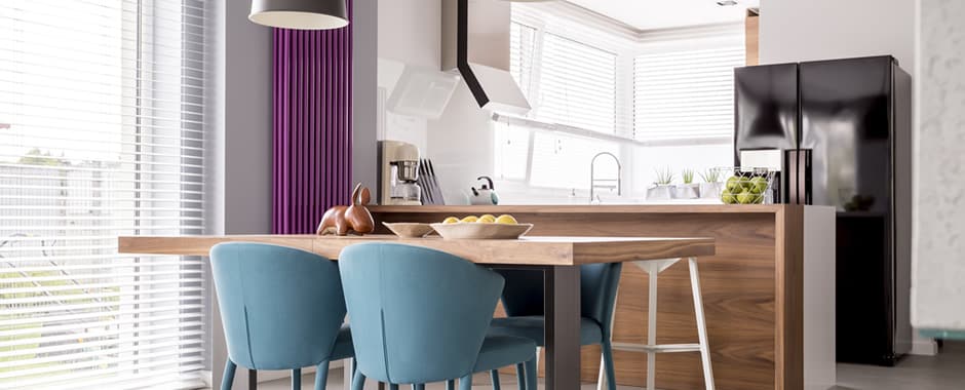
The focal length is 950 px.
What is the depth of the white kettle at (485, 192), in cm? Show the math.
Edges: (469, 197), (498, 197)
Physical size ≈ 18.2 cm
Size in the image = 498 - 469 = 29 px
Distance from the camera = focal length × physical size / size in the image = 950 × 18.2 / 29 = 596.2 cm
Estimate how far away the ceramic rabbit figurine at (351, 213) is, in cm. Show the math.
Edges: (318, 224), (375, 224)
Physical size ≈ 19.1 cm
Size in the image = 375 - 318 = 57 px
Distance from the camera = focal length × physical size / size in the image = 950 × 19.1 / 57 = 318.3 cm
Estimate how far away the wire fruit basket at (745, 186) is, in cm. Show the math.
Edges: (723, 187), (770, 188)
Physical size ≈ 21.3 cm
Size in the image = √((770 - 723)² + (188 - 187)²) = 47 px
Distance from the camera = focal length × physical size / size in the image = 950 × 21.3 / 47 = 430.5 cm
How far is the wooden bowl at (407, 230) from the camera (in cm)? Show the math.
Edges: (388, 229), (434, 230)
Physical size ≈ 14.7 cm
Size in the image = √((434 - 388)² + (230 - 229)²) = 46 px
Distance from the camera = focal length × physical size / size in the image = 950 × 14.7 / 46 = 303.6 cm
